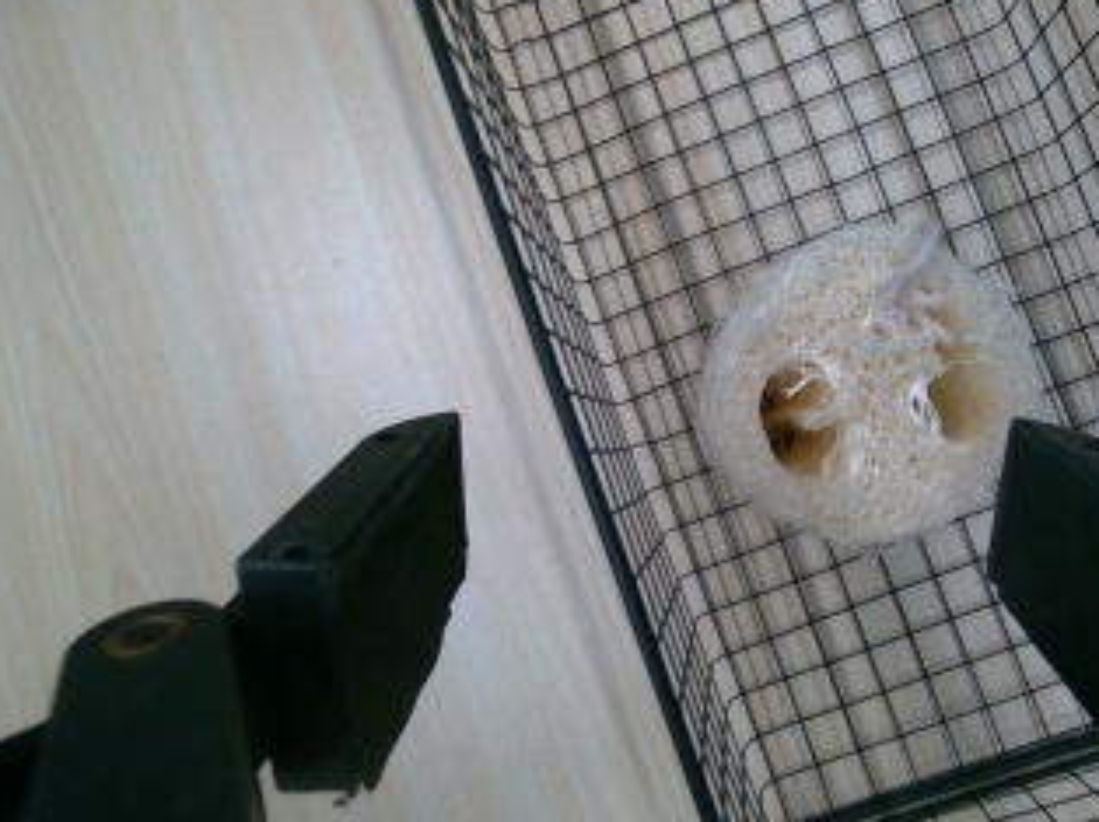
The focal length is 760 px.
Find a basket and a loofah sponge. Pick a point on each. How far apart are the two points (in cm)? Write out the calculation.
Basket: at (701, 120), depth ≈ 23.1 cm
Loofah sponge: at (869, 379), depth ≈ 14.5 cm
Offset in the image plane ≈ 8.6 cm
Depth offset = 23.1 - 14.5 = 8.6 cm
Straight-line distance = √(offset in the image plane² + depth offset²) = √(8.6² + 8.6²) = 12.2 cm
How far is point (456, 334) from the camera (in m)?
0.24
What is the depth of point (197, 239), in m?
0.25
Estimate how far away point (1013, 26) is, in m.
0.22
